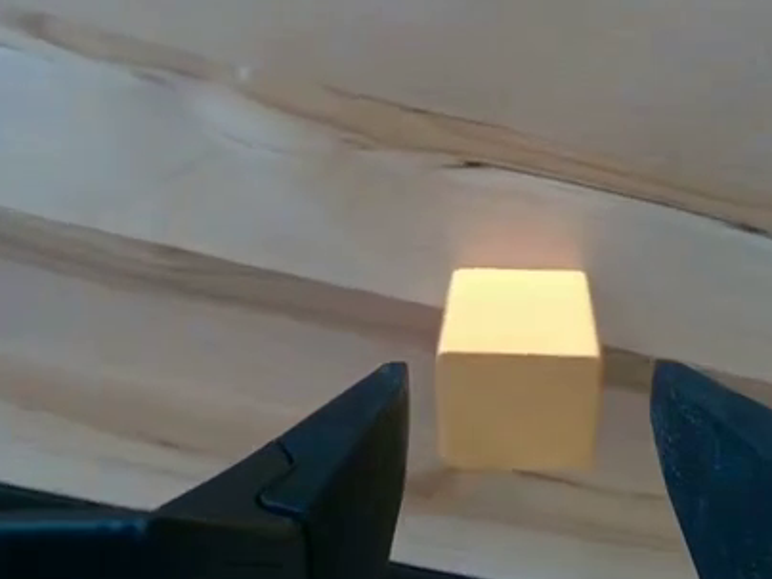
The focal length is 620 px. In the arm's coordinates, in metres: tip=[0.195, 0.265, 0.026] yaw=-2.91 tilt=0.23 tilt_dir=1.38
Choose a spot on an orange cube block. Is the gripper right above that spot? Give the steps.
Orange cube block: at (516, 367)
Where the gripper would land: (538, 380)
Gap right in the picture ≈ -0.004 m
Gap up in the picture ≈ 0.003 m
Picture right, in the arm's axes = (cos(yaw), sin(yaw)) = (cos(-2.91), sin(-2.91)) = (-0.973, -0.230)
Picture up, in the arm's axes = (-sin(yaw), cos(yaw)) = (0.230, -0.973)
Move = gap right · picture right + gap up · picture up = -0.004 · (-0.973, -0.230) + 0.003 · (0.230, -0.973) = (0.005, -0.002) m
New position = tip + move = (0.195, 0.265) + (0.005, -0.002) = (0.200, 0.263) m
Distance to move = √(0.005² + (-0.002)²) = 0.005 m
Lined up (within 0.02 m)? 0.005 < 0.02, so yes
